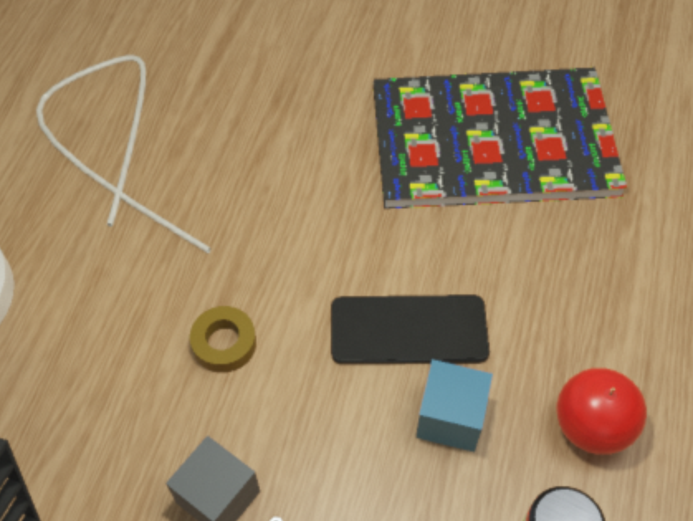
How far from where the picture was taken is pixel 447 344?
850mm

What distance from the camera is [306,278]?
2.948ft

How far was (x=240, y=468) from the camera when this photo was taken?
740 millimetres

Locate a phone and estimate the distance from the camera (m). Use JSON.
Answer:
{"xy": [409, 329], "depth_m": 0.858}

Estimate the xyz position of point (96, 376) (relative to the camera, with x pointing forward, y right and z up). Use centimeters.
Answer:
(84.2, -23.4, -10.9)

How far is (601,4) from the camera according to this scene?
1.10m

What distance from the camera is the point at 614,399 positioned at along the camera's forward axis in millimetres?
756

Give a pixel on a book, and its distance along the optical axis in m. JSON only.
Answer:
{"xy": [495, 139], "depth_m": 0.970}

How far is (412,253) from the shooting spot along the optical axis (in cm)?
91.3

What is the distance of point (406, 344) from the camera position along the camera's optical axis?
2.788 feet

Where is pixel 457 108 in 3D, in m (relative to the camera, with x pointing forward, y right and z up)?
(0.994, 0.119, 0.164)

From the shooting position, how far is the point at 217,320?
852 mm
